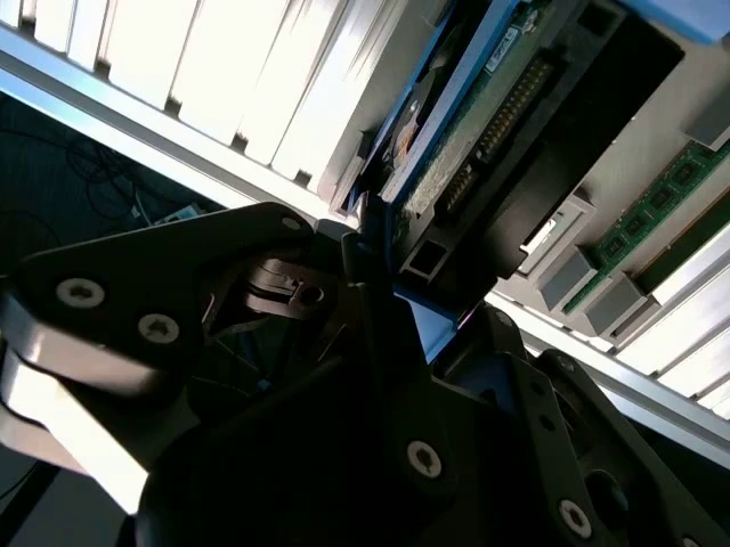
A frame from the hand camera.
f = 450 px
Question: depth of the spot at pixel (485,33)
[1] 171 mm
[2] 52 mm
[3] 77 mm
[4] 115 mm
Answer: 4

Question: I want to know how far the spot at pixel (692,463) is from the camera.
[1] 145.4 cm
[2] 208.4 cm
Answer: 1

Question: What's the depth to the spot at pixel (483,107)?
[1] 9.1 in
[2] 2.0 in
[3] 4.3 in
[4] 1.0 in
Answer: 3

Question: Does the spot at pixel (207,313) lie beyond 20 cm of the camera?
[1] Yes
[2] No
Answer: 2

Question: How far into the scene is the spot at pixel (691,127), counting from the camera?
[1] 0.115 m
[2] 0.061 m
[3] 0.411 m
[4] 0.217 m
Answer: 4

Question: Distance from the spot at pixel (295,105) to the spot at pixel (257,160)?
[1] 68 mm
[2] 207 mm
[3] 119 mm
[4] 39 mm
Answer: 4

